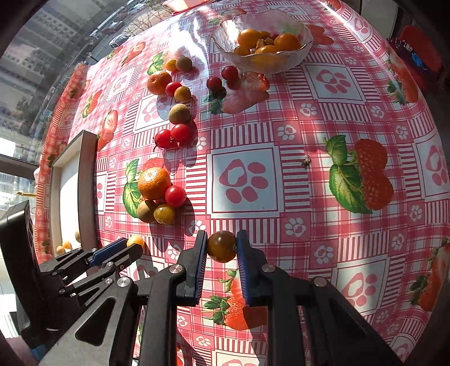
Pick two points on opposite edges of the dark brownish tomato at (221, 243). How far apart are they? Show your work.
Physical span ≈ 2.2 cm
Opposite edges: (221, 230), (221, 263)
Span in the image = 263 − 230 = 33 px
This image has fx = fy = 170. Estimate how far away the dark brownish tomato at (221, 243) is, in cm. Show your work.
Depth = focal length × physical span / span in the image = 170 × 2.2 / 33 = 11.3 cm
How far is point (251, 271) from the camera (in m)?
0.078
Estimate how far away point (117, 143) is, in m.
0.242
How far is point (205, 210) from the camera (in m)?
0.176
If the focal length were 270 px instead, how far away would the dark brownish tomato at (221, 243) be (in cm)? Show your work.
Depth = focal length × physical span / span in the image = 270 × 2.2 / 33 = 18.0 cm
